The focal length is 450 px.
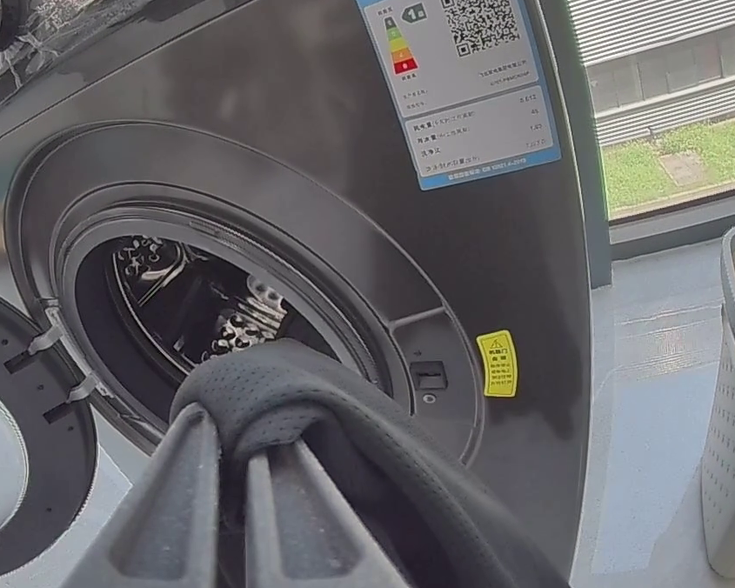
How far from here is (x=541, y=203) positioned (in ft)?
0.712

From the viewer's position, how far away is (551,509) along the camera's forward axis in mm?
379

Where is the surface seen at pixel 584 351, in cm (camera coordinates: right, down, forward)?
(12.7, 3.7, 27.0)

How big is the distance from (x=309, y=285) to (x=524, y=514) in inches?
11.01

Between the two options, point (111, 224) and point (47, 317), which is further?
point (47, 317)

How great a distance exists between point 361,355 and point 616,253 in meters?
0.900

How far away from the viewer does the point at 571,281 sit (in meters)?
0.242

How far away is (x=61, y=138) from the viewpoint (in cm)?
25.6

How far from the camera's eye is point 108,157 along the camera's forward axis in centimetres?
26.3

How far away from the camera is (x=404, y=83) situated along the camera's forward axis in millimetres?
191

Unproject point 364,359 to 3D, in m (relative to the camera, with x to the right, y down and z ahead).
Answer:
(-0.001, 0.044, 0.319)

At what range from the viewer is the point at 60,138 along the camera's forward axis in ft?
0.840

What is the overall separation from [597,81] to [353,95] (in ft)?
2.936

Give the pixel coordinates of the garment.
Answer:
(430, 526)

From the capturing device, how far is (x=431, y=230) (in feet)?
0.783

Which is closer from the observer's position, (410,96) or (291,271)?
(410,96)

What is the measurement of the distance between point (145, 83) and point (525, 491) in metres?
0.402

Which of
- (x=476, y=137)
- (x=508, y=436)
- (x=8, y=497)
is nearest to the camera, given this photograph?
(x=476, y=137)
